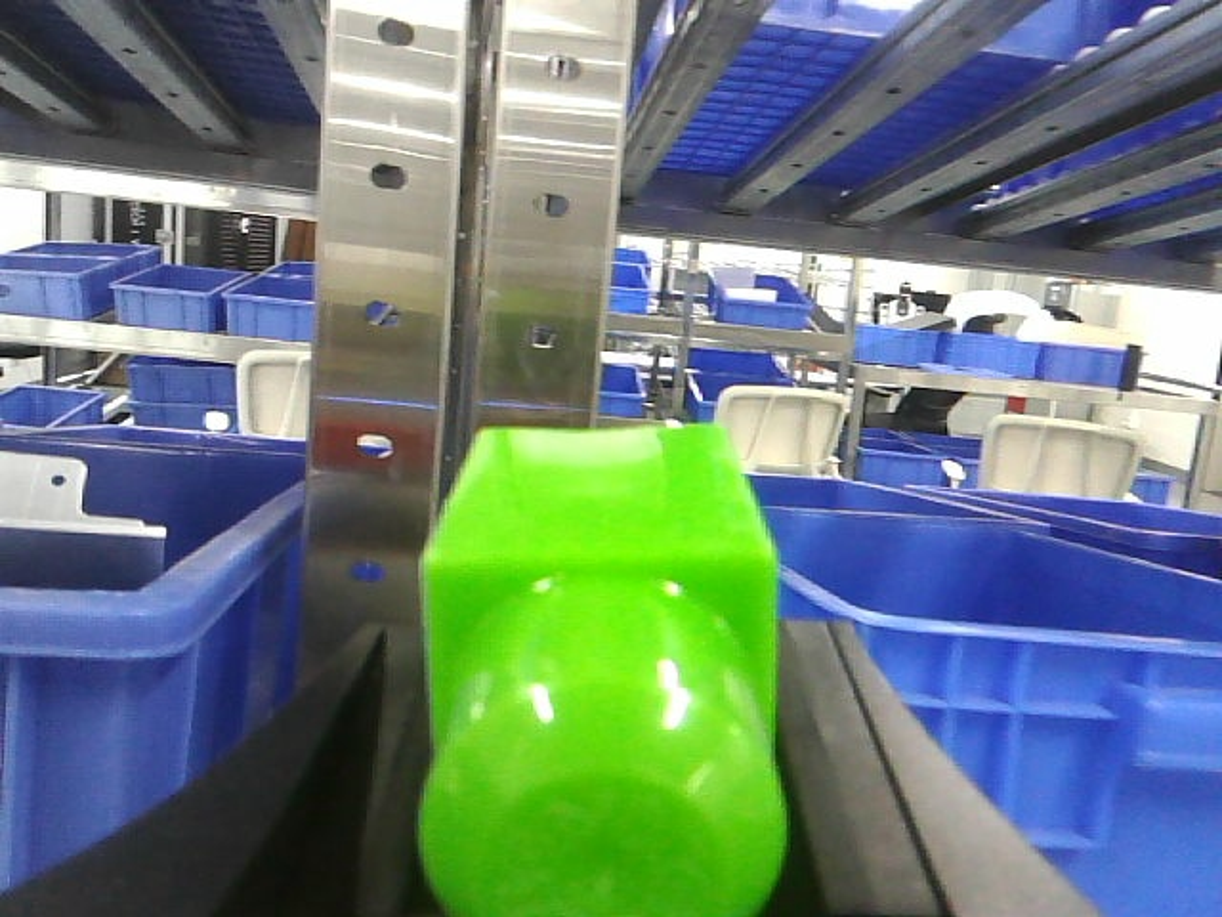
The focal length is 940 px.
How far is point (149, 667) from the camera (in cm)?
26.3
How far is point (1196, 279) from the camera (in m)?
1.20
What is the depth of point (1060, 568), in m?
0.72
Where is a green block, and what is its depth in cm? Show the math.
Pixel: (602, 574)
Edges: (428, 670), (776, 670)
Size in the image = 776 - 428 = 348 px
Actual size ~ 3.2 cm
Depth = focal length * actual size / size in the image = 940 * 3.2 / 348 = 8.6 cm
